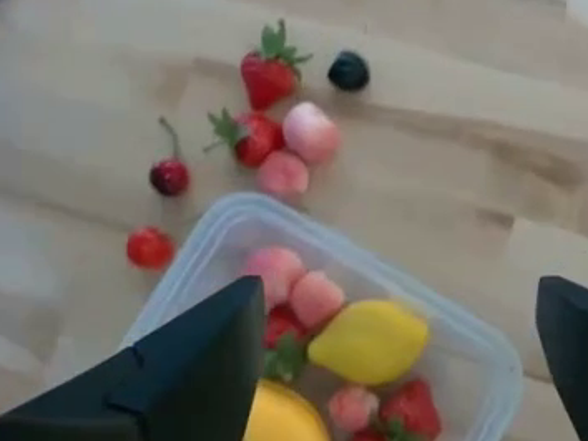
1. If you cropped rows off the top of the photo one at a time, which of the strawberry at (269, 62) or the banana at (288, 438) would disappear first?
the strawberry
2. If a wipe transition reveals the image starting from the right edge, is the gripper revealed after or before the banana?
before
